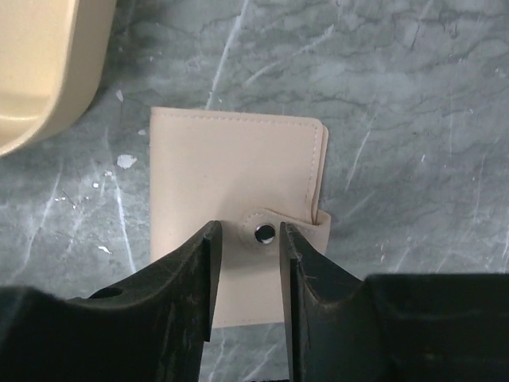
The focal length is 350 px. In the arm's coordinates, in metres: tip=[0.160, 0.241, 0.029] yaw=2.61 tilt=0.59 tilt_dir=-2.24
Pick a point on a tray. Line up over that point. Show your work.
Tray: pixel (0, 72)
Where the gripper would land: (248, 217)
Offset right in the picture ≈ -0.100 m
Offset up in the picture ≈ 0.066 m
Picture right, in the arm's axes = (cos(yaw), sin(yaw)) = (cos(2.61), sin(2.61)) = (-0.862, 0.507)
Picture up, in the arm's axes = (-sin(yaw), cos(yaw)) = (-0.507, -0.862)
Move = offset right · picture right + offset up · picture up = -0.100 · (-0.862, 0.507) + 0.066 · (-0.507, -0.862) = (0.053, -0.108) m
Target = tip + move = (0.160, 0.241) + (0.053, -0.108) = (0.213, 0.133) m
Distance to move = √(0.053² + (-0.108)²) = 0.120 m
Lined up before the move (within 0.02 m)? 0.120 ≥ 0.02, so no
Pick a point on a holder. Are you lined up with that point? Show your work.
Holder: pixel (231, 159)
Where the gripper would land: (248, 217)
Offset right in the picture ≈ -0.008 m
Offset up in the picture ≈ 0.028 m
Picture right, in the arm's axes = (cos(yaw), sin(yaw)) = (cos(2.61), sin(2.61)) = (-0.862, 0.507)
Picture up, in the arm's axes = (-sin(yaw), cos(yaw)) = (-0.507, -0.862)
Move = offset right · picture right + offset up · picture up = -0.008 · (-0.862, 0.507) + 0.028 · (-0.507, -0.862) = (-0.007, -0.028) m
Target = tip + move = (0.160, 0.241) + (-0.007, -0.028) = (0.153, 0.213) m
Distance to move = √((-0.007)² + (-0.028)²) = 0.029 m
Lined up (within 0.02 m)? 0.029 ≥ 0.02, so no
